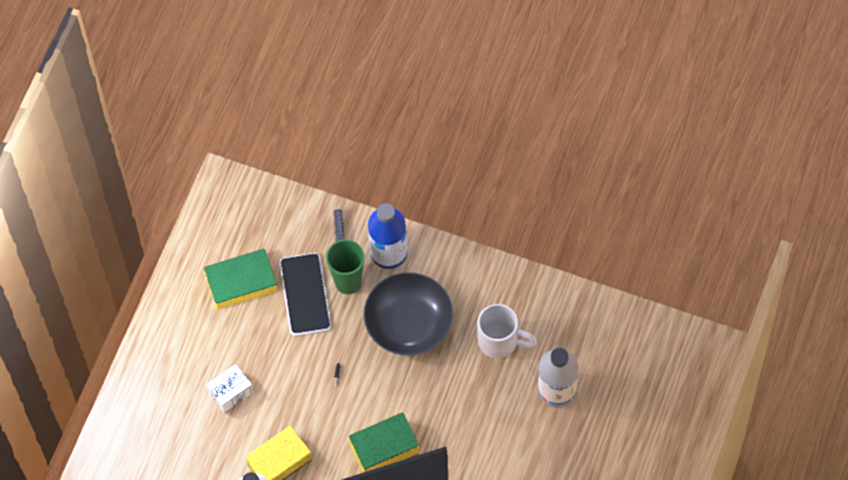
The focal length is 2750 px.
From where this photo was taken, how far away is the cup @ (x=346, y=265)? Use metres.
4.76
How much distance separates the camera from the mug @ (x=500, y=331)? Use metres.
4.72
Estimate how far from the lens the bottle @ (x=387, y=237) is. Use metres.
4.67
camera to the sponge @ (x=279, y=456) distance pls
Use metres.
4.60
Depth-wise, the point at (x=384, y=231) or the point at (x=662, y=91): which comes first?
point at (x=384, y=231)
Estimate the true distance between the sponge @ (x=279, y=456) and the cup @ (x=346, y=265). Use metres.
0.37
